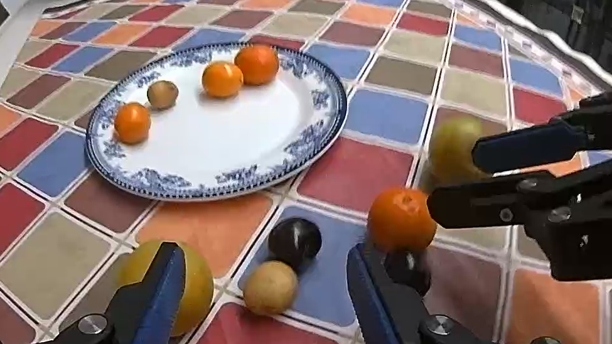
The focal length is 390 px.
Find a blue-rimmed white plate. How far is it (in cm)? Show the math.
Location: (233, 135)
Edges: (85, 145), (347, 99)
Size in the image = √((347 − 85)² + (145 − 99)²) = 266 px
Real size ≈ 21.6 cm
Depth = focal length × real size ÷ size in the image = 390 × 21.6 ÷ 266 = 31.7 cm
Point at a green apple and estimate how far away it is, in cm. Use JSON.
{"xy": [452, 148], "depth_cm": 22.0}
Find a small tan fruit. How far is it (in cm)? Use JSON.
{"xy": [270, 287], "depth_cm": 17.9}
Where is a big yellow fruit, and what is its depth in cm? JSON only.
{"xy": [199, 283], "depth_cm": 17.1}
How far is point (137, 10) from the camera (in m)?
0.570
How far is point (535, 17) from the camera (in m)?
1.218
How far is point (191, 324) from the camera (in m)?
0.170
